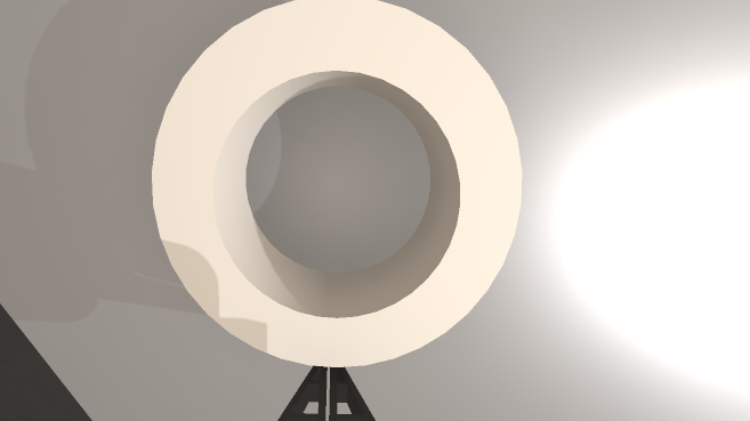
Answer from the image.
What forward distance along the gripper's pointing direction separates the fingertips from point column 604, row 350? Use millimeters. About 30 millimeters, forward only.
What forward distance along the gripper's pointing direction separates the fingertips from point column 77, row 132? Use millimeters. About 32 millimeters, forward only.
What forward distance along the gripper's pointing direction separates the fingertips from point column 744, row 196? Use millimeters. About 28 millimeters, forward only.
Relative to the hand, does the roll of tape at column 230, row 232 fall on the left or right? Easy: left.
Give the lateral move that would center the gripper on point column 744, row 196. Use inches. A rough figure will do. Roughly 7 inches to the right.
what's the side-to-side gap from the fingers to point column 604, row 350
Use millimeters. Roughly 127 millimeters to the right for point column 604, row 350.
